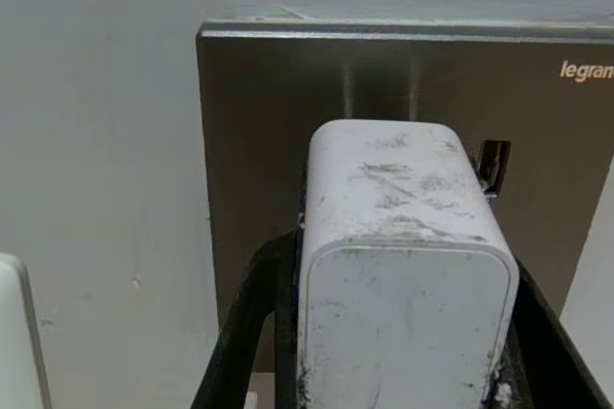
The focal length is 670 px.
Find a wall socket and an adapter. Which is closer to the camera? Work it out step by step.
Wall socket: pixel (422, 110), depth ≈ 13.1 cm
Adapter: pixel (401, 317), depth ≈ 9.2 cm
Comparison: 9.2 < 13.1
Closer: adapter
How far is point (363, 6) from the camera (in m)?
0.128
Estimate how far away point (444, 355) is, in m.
0.096
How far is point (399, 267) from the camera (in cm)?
8.8
